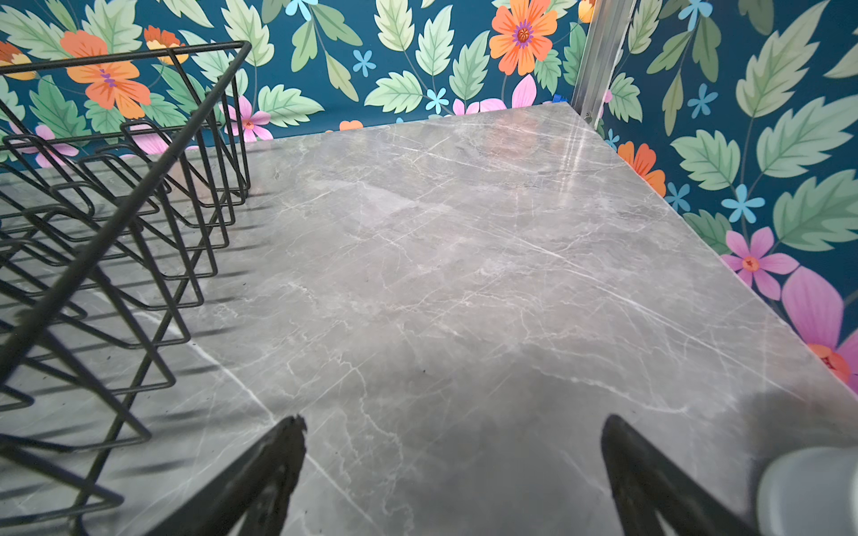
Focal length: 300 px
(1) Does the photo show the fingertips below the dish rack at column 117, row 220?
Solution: yes
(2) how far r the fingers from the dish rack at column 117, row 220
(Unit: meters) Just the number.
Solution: 0.136
